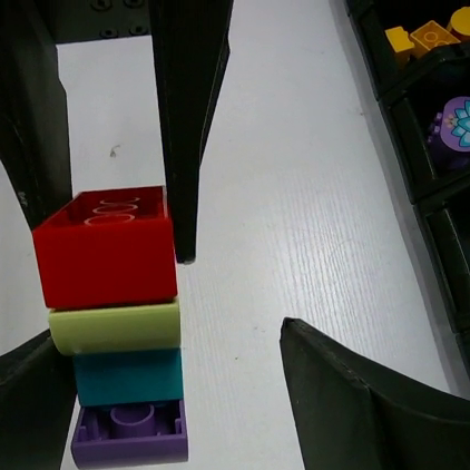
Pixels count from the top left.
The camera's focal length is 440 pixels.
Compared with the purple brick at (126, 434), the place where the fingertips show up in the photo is higher.
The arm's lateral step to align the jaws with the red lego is 1.8 cm left.
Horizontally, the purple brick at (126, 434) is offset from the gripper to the left.
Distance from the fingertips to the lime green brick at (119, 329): 4.4 cm.
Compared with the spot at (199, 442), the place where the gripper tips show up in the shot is higher.
